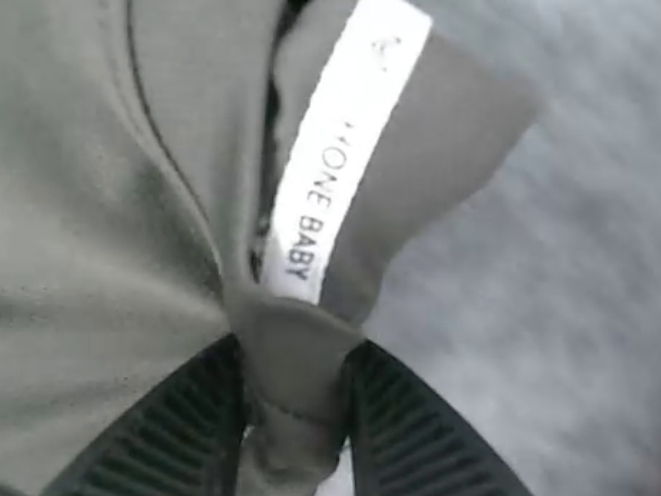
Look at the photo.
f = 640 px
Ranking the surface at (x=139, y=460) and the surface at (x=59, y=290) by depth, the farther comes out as the surface at (x=59, y=290).
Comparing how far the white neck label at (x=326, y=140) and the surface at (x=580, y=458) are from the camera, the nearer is the white neck label at (x=326, y=140).
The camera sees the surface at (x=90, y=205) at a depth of 11.1 centimeters.
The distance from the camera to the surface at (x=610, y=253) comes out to 12.1 centimeters.
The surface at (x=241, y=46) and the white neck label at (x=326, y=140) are 2.0 centimeters apart.
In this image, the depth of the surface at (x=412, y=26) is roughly 10.4 centimeters.
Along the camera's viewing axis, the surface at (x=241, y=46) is 10.3 centimeters out.
